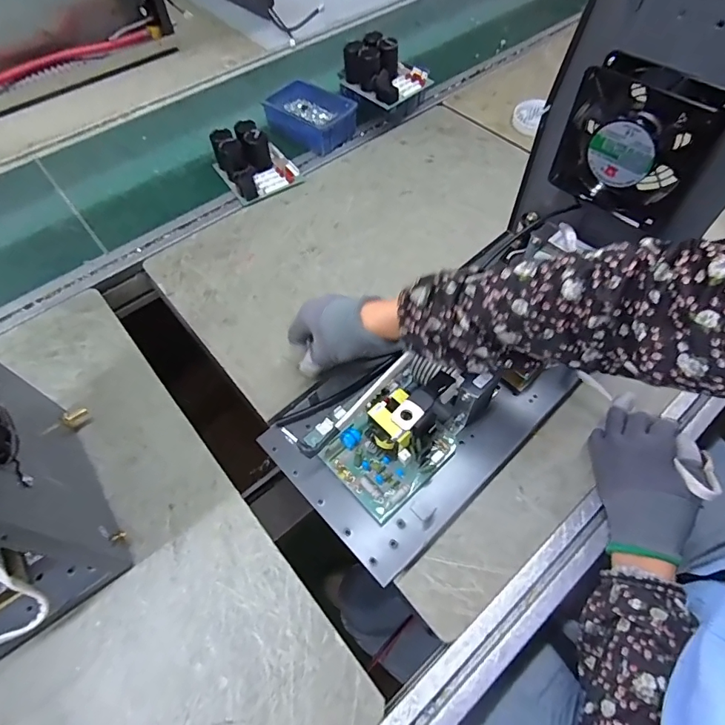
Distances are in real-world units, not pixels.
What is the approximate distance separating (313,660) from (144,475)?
249 mm

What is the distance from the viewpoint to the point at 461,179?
27.74 inches

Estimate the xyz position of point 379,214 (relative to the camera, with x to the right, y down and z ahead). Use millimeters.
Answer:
(26, -225, 671)

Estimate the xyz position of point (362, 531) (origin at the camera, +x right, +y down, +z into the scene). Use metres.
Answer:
(0.000, 0.163, 0.426)

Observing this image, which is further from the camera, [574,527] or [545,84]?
[545,84]

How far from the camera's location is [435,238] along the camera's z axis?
2.072ft

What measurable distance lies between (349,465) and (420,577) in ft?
0.402

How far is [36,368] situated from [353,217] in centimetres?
46.4

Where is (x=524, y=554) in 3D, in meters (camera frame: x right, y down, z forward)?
(0.152, 0.180, 0.415)

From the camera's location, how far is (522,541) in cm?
42.1

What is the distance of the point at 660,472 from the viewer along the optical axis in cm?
40.0

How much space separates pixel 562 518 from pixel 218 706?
345 millimetres

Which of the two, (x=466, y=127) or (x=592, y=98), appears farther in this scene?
(x=466, y=127)

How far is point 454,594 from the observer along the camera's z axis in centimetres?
39.8

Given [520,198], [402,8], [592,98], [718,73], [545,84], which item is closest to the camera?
[718,73]

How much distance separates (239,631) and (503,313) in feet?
1.169

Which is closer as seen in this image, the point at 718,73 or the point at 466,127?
the point at 718,73

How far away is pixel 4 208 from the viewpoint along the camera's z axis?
0.698 metres

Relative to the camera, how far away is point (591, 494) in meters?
0.442

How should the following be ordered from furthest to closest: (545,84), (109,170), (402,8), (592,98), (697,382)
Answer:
(402,8)
(545,84)
(109,170)
(592,98)
(697,382)

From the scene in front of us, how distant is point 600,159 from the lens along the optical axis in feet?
1.430

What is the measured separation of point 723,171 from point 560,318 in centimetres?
23.2

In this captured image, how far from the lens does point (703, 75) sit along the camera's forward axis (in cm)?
36.7
